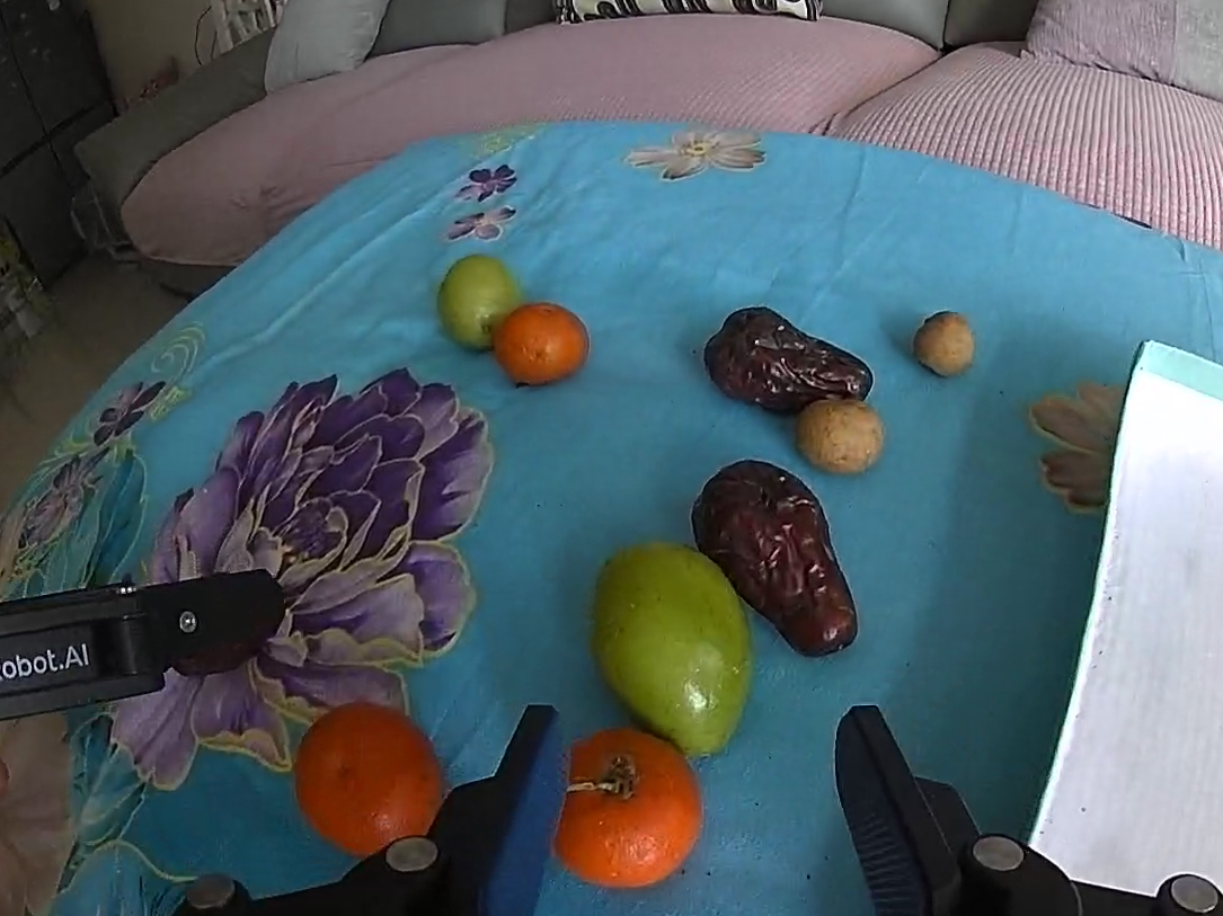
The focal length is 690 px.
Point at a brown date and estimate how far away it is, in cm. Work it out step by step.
Pixel: (758, 521)
Opposite edges: (716, 475), (854, 635)
Size in pixels = sqrt((854 - 716)**2 + (635 - 475)**2) = 211 px
Physical size ~ 5.3 cm
Distance = focal length * physical size / size in pixels = 690 * 5.3 / 211 = 17.3 cm
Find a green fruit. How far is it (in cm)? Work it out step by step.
Pixel: (671, 628)
Opposite edges: (592, 648), (750, 648)
Size in pixels = 750 - 592 = 158 px
Physical size ~ 3.6 cm
Distance = focal length * physical size / size in pixels = 690 * 3.6 / 158 = 15.7 cm
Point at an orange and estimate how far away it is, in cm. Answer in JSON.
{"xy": [632, 816], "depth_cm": 13.1}
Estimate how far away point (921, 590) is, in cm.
18.0
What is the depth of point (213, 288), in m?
0.362
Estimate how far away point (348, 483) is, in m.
0.229
